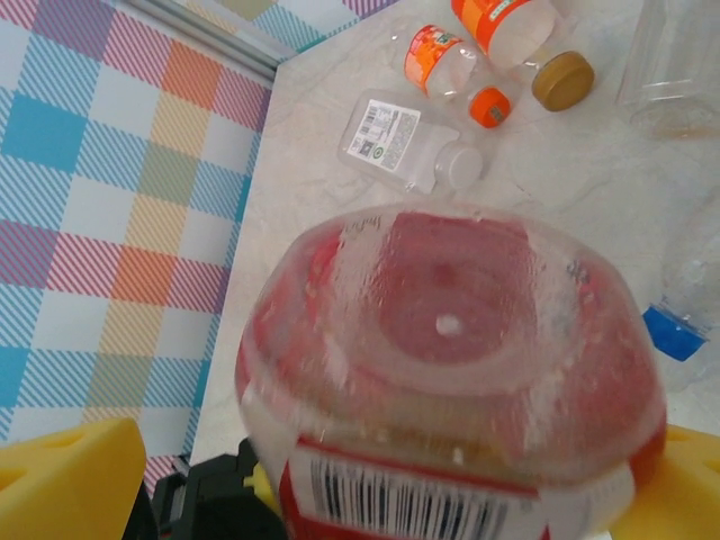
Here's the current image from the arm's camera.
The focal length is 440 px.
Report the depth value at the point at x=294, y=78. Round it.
0.72 m
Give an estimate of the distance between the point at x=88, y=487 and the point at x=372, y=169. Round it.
0.39 m
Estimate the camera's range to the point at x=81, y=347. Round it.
0.67 m
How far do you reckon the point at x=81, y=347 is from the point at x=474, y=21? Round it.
0.69 m
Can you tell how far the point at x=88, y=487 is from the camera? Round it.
0.08 m
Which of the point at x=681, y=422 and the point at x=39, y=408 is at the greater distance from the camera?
The point at x=39, y=408
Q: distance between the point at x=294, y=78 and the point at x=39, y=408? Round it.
0.64 m
